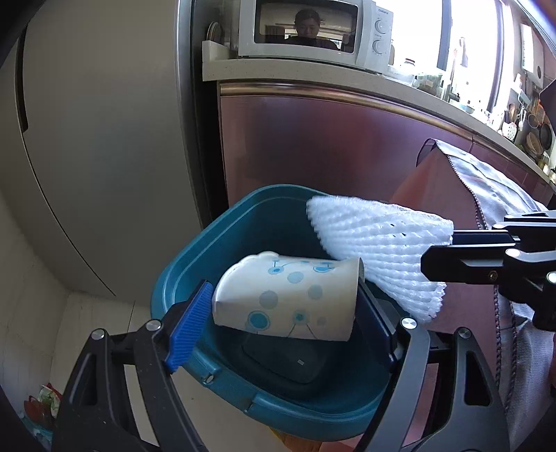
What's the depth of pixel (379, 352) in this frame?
0.065 m
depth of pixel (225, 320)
0.112 m
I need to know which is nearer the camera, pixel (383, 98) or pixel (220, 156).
pixel (383, 98)
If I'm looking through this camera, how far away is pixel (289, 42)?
0.402 m
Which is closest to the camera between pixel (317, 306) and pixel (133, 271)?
pixel (317, 306)
